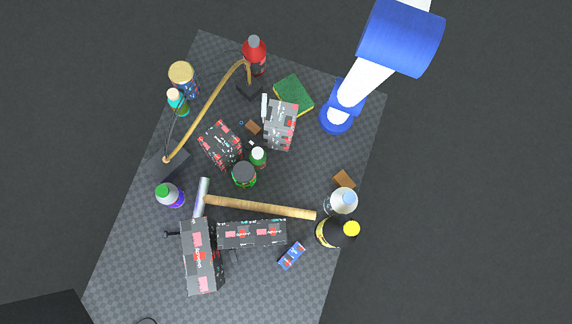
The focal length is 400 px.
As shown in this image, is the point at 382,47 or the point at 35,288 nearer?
the point at 382,47

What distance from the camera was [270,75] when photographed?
3.821ft

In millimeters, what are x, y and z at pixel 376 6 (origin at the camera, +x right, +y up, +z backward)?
(102, 176, -450)

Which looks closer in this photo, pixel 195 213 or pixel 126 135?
pixel 195 213

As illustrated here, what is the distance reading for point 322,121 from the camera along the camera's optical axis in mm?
1110

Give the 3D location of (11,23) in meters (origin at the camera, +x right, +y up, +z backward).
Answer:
(-1.243, 0.624, -1.798)

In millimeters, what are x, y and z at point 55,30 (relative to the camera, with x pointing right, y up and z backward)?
(-1045, 595, -1804)

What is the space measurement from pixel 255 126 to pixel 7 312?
26.87 inches

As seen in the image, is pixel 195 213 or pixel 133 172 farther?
pixel 133 172

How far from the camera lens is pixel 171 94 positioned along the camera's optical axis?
1.009 m

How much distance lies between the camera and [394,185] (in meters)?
1.745

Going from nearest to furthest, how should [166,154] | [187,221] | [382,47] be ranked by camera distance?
[382,47] → [187,221] → [166,154]

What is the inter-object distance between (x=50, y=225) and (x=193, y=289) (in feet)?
3.599

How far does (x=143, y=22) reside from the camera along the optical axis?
1.836 m

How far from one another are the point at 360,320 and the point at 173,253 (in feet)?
3.036

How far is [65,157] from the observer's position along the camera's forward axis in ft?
5.539

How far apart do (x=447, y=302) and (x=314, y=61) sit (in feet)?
3.935

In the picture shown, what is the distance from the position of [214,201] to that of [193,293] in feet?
0.901

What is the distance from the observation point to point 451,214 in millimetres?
1734

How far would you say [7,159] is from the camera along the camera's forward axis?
5.489ft

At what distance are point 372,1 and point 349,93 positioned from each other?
4.383ft

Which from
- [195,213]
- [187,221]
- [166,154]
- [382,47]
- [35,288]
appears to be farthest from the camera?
[35,288]

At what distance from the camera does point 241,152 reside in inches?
41.49
